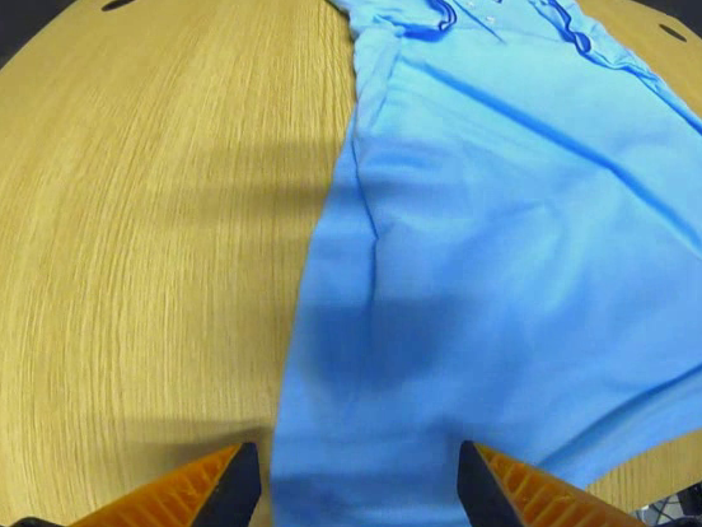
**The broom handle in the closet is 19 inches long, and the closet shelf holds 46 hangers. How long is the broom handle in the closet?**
19 inches

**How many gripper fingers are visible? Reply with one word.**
Two

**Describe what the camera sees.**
A light blue garment with darker blue trim near its top lies spread out on a wood-grain surface. Two orange and black gripper fingers reach in from the bottom of the view. Dark areas show past the surface at the top corners.

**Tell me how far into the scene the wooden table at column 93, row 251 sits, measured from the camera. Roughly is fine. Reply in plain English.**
195 millimetres from the camera.

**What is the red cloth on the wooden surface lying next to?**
The cloth is blue, not red, and it lies beside bare wood-grain surface.

